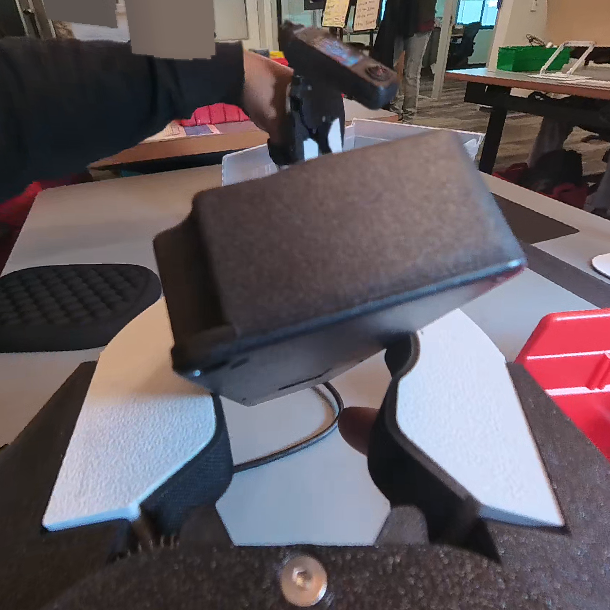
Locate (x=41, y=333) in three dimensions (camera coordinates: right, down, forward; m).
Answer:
(-0.228, 0.024, 0.337)

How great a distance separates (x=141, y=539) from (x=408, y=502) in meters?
0.05

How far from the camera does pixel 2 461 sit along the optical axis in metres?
0.07

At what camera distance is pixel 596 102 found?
5.081 feet

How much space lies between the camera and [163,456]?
69 millimetres

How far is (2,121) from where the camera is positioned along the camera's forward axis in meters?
0.34

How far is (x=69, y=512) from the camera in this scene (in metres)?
0.06

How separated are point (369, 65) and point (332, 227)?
0.39 metres

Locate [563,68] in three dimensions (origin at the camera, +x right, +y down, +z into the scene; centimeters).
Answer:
(122.1, -112.6, 186.1)

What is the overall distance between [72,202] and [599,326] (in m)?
0.71

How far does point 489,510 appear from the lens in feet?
0.20

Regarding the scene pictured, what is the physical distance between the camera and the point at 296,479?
0.24 meters

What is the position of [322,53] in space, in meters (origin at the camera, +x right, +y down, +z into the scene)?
(0.016, -0.237, 0.367)

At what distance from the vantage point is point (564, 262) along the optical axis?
448 millimetres

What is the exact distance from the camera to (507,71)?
2.04m

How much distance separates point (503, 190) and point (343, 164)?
2.267 ft
